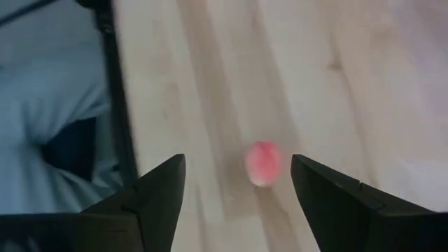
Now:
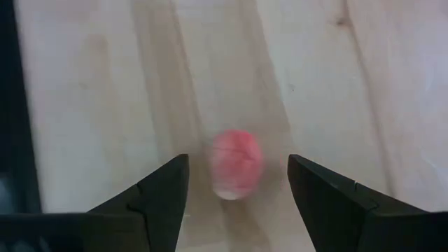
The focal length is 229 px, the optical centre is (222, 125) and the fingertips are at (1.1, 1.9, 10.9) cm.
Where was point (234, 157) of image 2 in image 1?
[262, 158]
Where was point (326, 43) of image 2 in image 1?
[324, 82]
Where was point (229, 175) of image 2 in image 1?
[259, 169]
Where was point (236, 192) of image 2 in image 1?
[264, 180]
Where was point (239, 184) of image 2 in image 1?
[266, 175]
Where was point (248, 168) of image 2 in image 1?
[271, 165]
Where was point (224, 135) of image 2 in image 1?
[254, 144]
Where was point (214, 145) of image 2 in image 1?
[248, 151]
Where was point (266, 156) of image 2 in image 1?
[284, 158]
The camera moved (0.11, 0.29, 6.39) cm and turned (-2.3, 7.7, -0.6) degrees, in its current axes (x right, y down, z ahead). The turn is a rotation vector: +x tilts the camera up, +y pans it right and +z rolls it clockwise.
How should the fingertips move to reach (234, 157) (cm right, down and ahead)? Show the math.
Match in image 1: (262, 158)
Lens distortion: small
Corrected for the turn = (262, 158) rotated by (2.3, -7.7, 0.6) degrees = (230, 149)
Parallax in y = 149 - 157 = -8 px, too small to triangulate
Depth by eye: about 10.2 cm
Right of the camera = (x - centre x) * depth / focal length = (234 - 222) * 10.2 / 229 = 0.5 cm
Down from the camera = (y - centre y) * depth / focal length = (157 - 125) * 10.2 / 229 = 1.4 cm
Offset = (right, down, depth) - fingertips = (0.5, 1.4, 10.2) - (1.1, 1.9, 10.9) = (-0.6, -0.5, -0.7) cm
Is that point where the fingertips would close? yes
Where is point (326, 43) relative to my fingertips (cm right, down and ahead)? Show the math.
Match in image 1: (324, 82)
Lens distortion: small
Corrected for the turn = (324, 82) rotated by (2.3, -7.7, 0.6) degrees = (290, 76)
Parallax in x = 290 - 326 = -36 px
Pixels from centre = 290 - 222 = 68 px
Depth = (focal length * move right - pixels from centre * move ahead) / parallax = (229 * 0.11 - 68 * 6.39) / (-36) = (25.19 - 434.52) / (-36) = -409.33 / (-36) = 11.4 cm
Right of the camera = (x - centre x) * depth / focal length = (326 - 222) * 11.4 / 229 = 5.2 cm
Down from the camera = (y - centre y) * depth / focal length = (43 - 125) * 11.4 / 229 = -4.1 cm
Offset = (right, down, depth) - fingertips = (5.2, -4.1, 11.4) - (1.1, 1.9, 10.9) = (4.1, -6.0, 0.5) cm
Is that point where the fingertips would close? no
